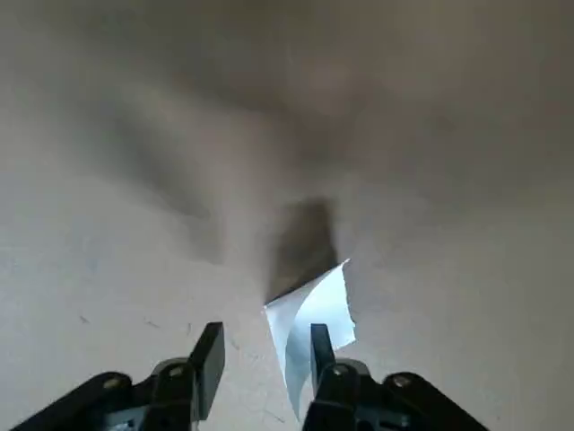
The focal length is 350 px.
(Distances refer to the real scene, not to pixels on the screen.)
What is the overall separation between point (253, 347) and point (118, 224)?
9.9 cm

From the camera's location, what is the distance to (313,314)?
0.19 metres

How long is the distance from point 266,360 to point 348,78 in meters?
0.16

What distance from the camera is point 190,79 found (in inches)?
6.00

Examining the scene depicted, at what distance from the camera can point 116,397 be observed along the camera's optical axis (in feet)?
0.32

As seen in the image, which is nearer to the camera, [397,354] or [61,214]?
[61,214]

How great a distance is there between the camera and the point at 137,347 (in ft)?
0.63

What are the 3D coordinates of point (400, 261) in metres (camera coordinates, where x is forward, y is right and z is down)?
(0.192, 0.062, 0.025)

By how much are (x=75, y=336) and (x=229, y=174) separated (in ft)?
0.40

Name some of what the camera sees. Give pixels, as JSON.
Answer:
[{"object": "filter paper", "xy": [315, 318]}]

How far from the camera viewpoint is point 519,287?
206 millimetres

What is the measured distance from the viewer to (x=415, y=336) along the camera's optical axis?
0.685ft

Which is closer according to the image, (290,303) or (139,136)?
(139,136)

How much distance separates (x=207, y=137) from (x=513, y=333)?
21.7cm

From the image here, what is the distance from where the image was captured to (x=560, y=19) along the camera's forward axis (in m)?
0.16

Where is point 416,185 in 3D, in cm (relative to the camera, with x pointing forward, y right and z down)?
(17.9, 6.6, -1.6)

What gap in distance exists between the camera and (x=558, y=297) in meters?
0.21
